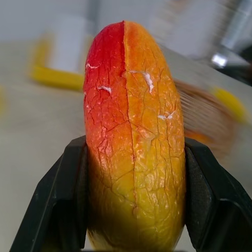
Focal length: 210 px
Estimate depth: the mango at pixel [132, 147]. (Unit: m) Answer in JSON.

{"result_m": 0.066}

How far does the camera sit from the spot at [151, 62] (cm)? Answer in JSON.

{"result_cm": 7.8}

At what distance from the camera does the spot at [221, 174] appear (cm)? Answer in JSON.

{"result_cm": 6.7}

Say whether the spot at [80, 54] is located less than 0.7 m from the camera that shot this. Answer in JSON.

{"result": true}

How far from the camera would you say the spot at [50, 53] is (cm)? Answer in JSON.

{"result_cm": 46.5}

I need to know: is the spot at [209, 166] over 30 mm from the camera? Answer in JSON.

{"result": true}

